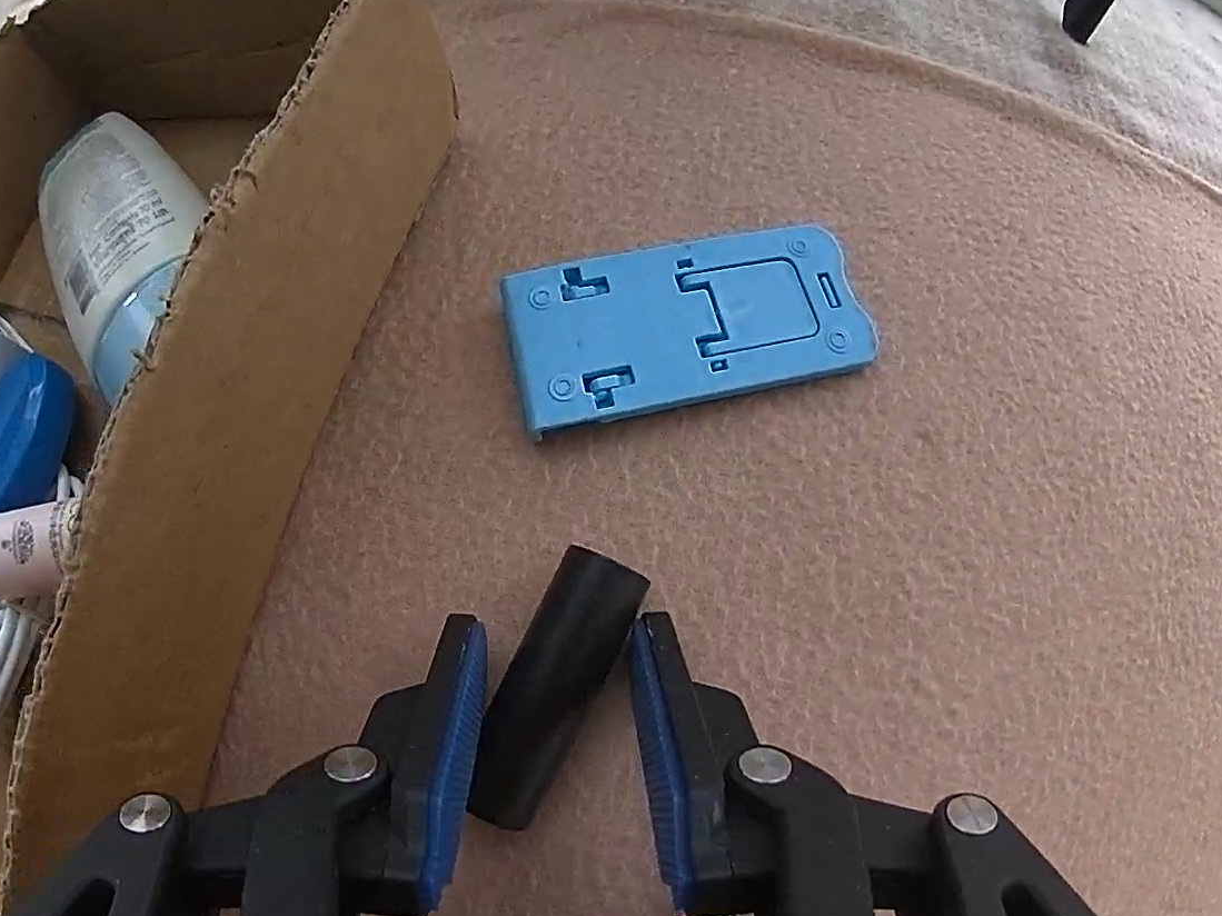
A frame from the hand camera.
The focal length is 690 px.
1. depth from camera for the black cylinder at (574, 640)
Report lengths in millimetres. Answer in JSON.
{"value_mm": 114}
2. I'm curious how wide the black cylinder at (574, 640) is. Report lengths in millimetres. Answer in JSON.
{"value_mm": 15}
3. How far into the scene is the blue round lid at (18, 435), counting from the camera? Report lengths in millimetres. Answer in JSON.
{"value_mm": 129}
